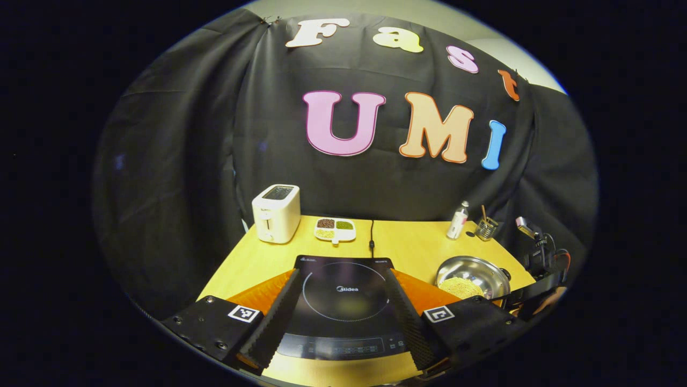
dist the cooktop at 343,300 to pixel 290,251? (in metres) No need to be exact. My estimate is 0.27 m.
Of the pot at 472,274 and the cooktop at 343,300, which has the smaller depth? The cooktop is in front.
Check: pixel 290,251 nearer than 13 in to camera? Nope
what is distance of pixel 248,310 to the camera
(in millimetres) That's 63 mm.
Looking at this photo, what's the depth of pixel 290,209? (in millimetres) I'd say 543 mm.
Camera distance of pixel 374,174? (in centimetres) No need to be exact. The depth is 66 cm.
